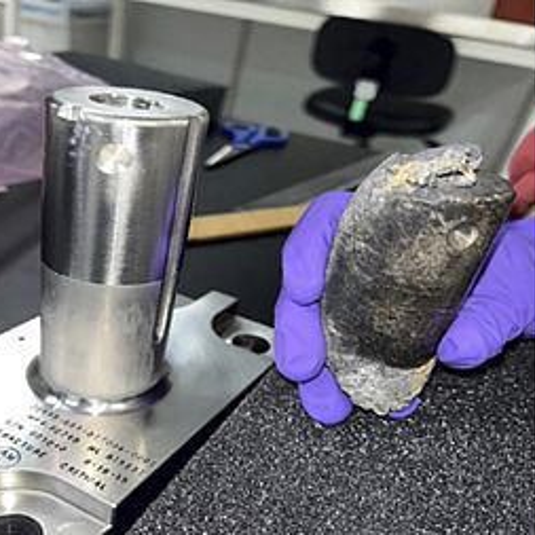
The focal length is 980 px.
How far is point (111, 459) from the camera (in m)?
0.35
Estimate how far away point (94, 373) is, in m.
0.37
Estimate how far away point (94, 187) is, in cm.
33.2
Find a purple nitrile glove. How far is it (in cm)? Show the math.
Pixel: (459, 341)
Opposite edges: (275, 322), (533, 292)
Apparent span = √((533 − 275)² + (322 − 292)²) = 260 px
Physical span ≈ 10.3 cm
Distance = focal length × physical span ÷ apparent span = 980 × 10.3 ÷ 260 = 38.8 cm
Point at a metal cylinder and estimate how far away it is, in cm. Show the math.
Pixel: (113, 235)
Opposite edges: (96, 398), (130, 89)
Apparent span = √((130 − 96)² + (398 − 89)²) = 311 px
Physical span ≈ 10.9 cm
Distance = focal length × physical span ÷ apparent span = 980 × 10.9 ÷ 311 = 34.3 cm
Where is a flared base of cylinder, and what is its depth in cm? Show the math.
Pixel: (94, 402)
Opposite edges: (30, 388), (163, 396)
Apparent span = √((163 − 30)² + (396 − 388)²) = 133 px
Physical span ≈ 5.1 cm
Distance = focal length × physical span ÷ apparent span = 980 × 5.1 ÷ 133 = 37.6 cm
